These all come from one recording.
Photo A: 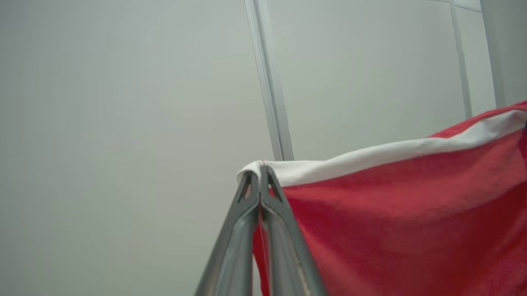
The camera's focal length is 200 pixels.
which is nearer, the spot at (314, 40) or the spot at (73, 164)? The spot at (73, 164) is nearer.
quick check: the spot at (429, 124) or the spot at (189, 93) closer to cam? The spot at (189, 93), by the look of it.
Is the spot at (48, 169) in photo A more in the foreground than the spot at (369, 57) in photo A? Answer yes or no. Yes
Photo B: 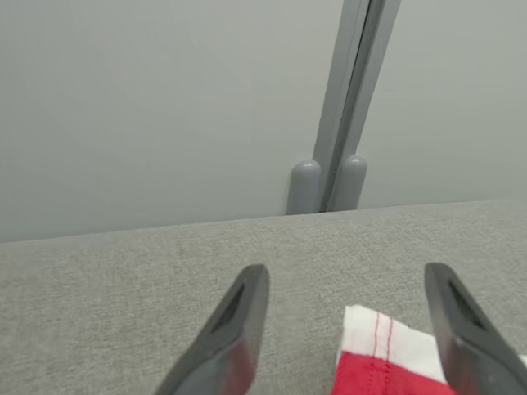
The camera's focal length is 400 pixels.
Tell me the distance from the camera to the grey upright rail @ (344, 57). Its depth is about 47.5 cm.
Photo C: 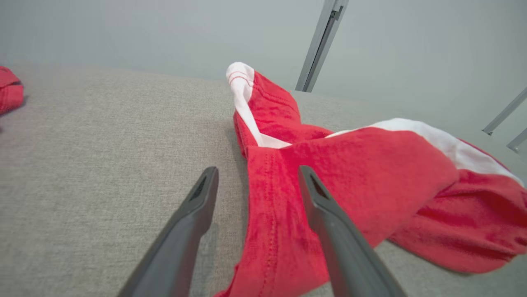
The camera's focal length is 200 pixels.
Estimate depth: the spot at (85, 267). Somewhere near 10.3 cm.
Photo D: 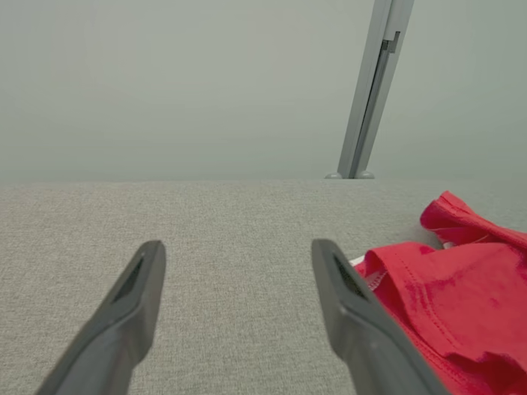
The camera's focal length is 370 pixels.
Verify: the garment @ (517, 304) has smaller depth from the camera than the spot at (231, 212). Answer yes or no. Yes
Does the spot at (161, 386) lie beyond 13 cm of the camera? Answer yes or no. Yes
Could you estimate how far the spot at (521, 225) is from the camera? It's 37.5 cm away.
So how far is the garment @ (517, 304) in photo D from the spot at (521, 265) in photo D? Roughly 3.1 cm in a straight line.
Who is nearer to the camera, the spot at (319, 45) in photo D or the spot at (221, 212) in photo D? The spot at (221, 212) in photo D is nearer the lens.
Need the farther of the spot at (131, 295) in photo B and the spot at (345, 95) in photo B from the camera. the spot at (345, 95) in photo B
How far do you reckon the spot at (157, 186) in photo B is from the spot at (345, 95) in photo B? approx 25.1 cm
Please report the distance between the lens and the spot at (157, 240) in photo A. 52.1 cm or so.
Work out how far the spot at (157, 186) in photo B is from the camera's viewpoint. It's about 50.8 cm away.
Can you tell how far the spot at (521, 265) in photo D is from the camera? Estimated at 24.5 cm.
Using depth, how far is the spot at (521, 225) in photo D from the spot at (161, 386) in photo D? Roughly 37.8 cm.
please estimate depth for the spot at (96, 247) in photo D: About 27.7 cm from the camera.
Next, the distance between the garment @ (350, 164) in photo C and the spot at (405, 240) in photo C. Roughly 8.3 cm in a straight line.
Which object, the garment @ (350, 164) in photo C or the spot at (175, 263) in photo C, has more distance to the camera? I'd go with the garment @ (350, 164) in photo C.
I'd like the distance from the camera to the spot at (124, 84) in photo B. About 43.0 cm.
